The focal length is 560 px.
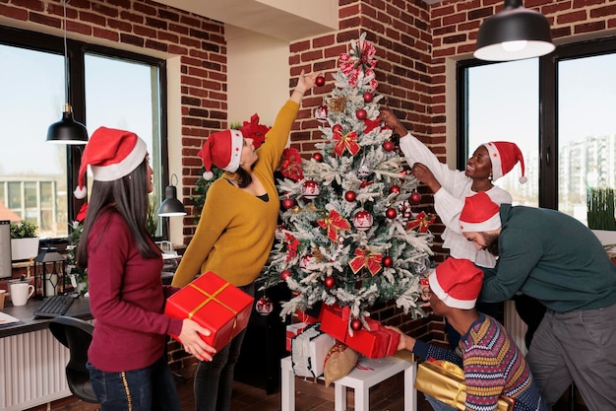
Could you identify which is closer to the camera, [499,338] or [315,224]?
[499,338]

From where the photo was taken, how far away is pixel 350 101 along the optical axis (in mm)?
2963

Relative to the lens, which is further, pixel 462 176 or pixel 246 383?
pixel 246 383

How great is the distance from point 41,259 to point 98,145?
1.68 meters

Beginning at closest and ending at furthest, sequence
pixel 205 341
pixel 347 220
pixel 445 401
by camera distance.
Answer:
1. pixel 205 341
2. pixel 445 401
3. pixel 347 220

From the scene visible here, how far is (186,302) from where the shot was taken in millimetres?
1951

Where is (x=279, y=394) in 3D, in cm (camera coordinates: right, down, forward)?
(-19, 126, 373)

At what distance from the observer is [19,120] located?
11.7ft

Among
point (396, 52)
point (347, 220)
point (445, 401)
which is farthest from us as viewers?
point (396, 52)

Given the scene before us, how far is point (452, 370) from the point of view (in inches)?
92.0

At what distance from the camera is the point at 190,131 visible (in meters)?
4.39

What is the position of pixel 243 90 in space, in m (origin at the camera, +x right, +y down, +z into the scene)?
(-0.52, -0.92, 4.48)

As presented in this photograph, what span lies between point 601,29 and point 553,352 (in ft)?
7.28

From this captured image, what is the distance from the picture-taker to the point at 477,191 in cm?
309

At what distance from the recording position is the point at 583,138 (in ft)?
12.7

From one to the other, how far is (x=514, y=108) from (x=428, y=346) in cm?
229

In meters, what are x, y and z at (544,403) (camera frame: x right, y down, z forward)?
(0.98, 0.82, 2.31)

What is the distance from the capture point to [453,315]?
222cm

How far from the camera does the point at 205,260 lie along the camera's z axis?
276 centimetres

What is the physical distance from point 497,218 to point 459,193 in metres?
0.84

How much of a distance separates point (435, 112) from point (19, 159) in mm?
2956

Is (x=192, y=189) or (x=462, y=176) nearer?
(x=462, y=176)

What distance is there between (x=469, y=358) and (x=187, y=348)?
1.07 metres
